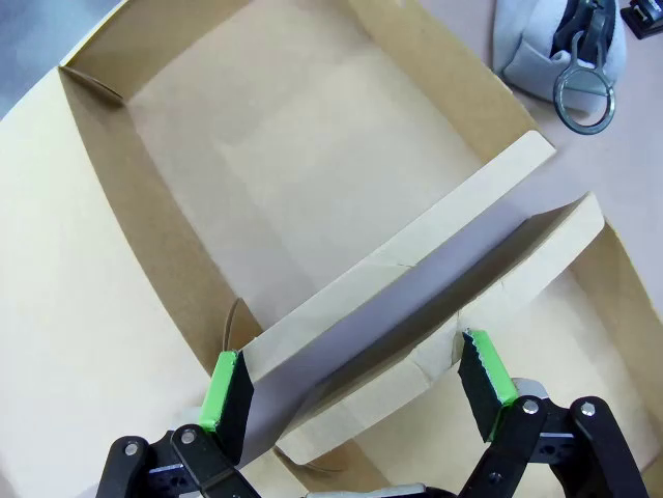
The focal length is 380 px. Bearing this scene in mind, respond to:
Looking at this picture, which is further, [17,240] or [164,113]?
[164,113]

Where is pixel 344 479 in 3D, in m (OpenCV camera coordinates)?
(0.007, 0.129, 0.190)

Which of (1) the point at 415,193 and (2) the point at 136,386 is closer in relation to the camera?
(2) the point at 136,386

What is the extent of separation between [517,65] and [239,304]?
24.8 centimetres

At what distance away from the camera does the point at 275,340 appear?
154mm

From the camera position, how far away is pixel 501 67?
0.227m

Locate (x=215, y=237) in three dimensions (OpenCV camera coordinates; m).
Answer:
(-0.081, -0.012, 0.255)

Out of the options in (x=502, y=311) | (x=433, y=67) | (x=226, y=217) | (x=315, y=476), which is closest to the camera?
(x=502, y=311)

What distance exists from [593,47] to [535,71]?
1.82 inches

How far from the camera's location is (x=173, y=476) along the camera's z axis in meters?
0.085

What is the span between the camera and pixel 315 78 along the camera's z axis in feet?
0.826

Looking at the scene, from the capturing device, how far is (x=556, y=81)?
0.613 feet

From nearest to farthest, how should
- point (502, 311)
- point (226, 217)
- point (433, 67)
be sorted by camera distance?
point (502, 311) → point (433, 67) → point (226, 217)

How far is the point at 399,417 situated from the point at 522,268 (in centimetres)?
14.1

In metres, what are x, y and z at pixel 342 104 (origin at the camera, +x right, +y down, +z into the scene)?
(0.008, -0.105, 0.248)

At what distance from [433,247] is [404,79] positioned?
0.508 ft

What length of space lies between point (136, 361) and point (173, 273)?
53mm

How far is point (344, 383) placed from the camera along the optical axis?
176 mm

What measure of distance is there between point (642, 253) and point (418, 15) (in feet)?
0.768

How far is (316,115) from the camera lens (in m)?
0.251

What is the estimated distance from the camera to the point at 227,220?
255 millimetres

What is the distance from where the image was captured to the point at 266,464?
15.4 cm

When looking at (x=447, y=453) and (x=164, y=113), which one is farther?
(x=164, y=113)
